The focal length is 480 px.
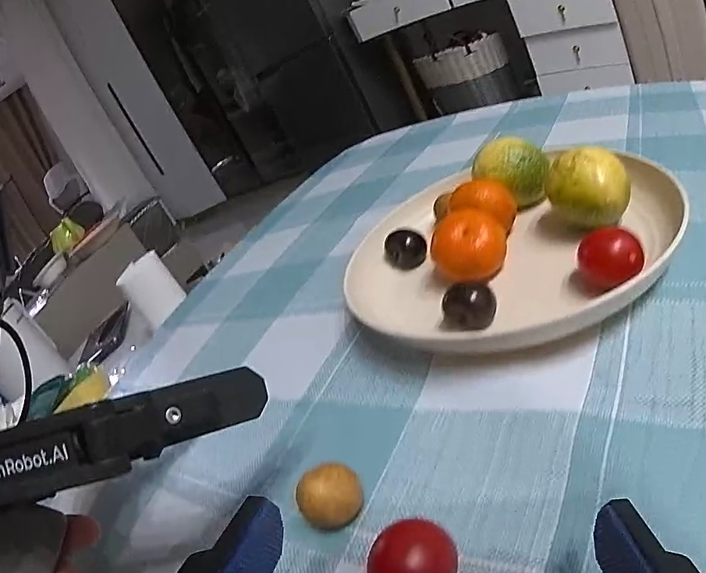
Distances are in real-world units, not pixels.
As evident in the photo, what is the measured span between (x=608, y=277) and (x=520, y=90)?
1780 mm

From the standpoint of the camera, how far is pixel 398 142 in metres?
0.619

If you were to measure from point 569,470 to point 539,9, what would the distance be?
1681 mm

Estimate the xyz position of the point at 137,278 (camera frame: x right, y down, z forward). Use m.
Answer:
(-0.307, -0.024, 0.636)

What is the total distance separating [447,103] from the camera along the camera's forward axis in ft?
5.878

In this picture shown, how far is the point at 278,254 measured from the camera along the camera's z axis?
469 millimetres

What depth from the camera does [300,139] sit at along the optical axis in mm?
2306

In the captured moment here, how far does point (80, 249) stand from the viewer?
1.183m

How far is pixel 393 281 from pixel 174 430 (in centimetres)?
18.6

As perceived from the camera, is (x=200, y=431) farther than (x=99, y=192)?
No

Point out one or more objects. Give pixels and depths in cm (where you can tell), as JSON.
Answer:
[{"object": "brown fruit", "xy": [329, 493], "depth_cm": 16.6}, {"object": "cream plate", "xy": [392, 322]}, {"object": "red tomato", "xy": [413, 567], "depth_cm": 11.8}]

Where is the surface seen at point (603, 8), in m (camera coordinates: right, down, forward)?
(0.741, -0.969, 1.233)

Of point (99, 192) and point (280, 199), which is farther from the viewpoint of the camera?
point (99, 192)

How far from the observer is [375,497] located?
7.05 inches

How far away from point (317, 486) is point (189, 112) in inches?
117.06

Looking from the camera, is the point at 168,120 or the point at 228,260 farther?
the point at 168,120

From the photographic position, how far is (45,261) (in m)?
1.404

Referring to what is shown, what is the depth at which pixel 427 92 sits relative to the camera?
1.966 metres
